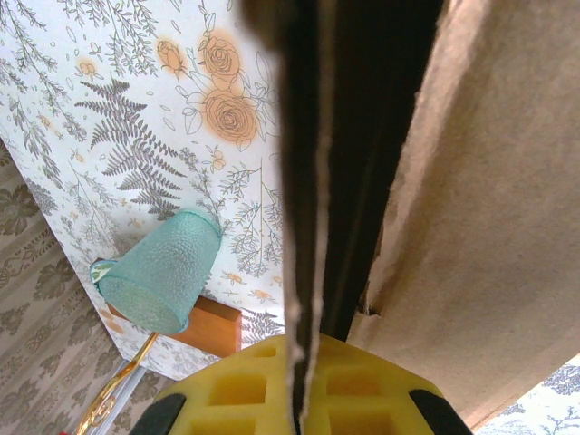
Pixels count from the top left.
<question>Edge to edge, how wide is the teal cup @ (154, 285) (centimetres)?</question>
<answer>6.9</answer>
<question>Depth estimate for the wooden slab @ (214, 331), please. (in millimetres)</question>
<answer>465</answer>
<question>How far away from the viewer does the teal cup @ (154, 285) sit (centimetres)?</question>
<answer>27.0</answer>
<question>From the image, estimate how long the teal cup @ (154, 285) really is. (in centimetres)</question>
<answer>11.2</answer>
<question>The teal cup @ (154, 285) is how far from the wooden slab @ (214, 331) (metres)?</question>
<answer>0.218</answer>
